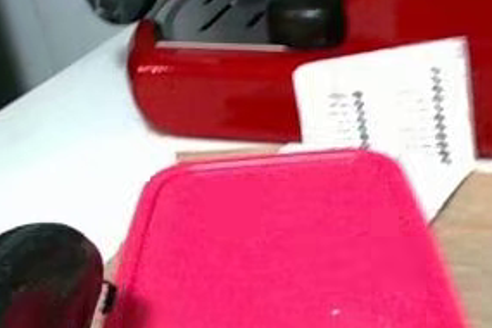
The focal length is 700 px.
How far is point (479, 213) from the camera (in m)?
0.253
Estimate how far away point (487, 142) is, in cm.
28.2
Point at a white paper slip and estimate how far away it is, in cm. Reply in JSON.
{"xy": [387, 111], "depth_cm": 28.2}
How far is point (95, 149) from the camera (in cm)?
34.2
